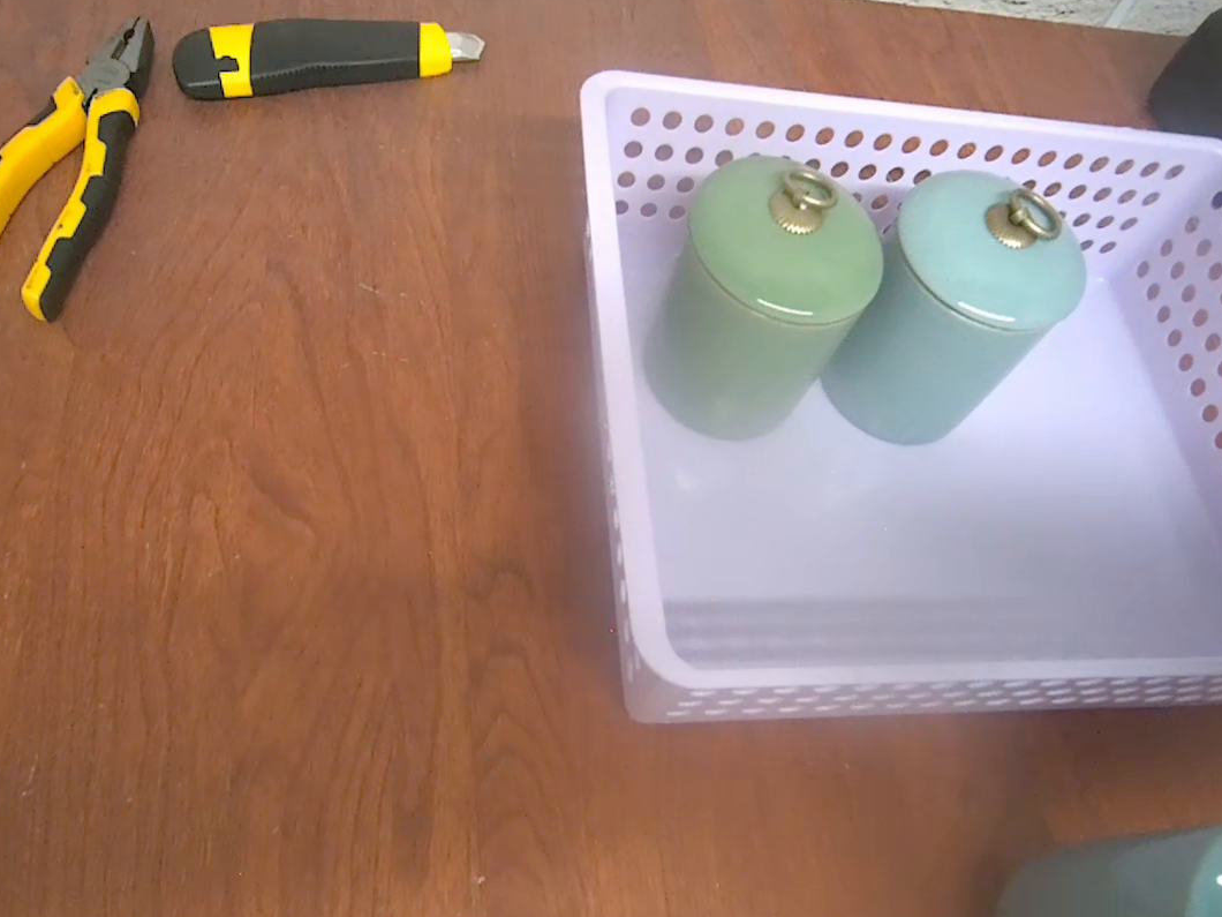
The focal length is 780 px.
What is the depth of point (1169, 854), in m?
0.219
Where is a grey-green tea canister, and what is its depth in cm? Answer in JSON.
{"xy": [781, 264], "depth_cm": 29.3}
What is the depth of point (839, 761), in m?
0.310
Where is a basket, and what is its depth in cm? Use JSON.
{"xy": [1119, 548], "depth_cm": 37.2}
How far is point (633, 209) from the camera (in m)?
0.391
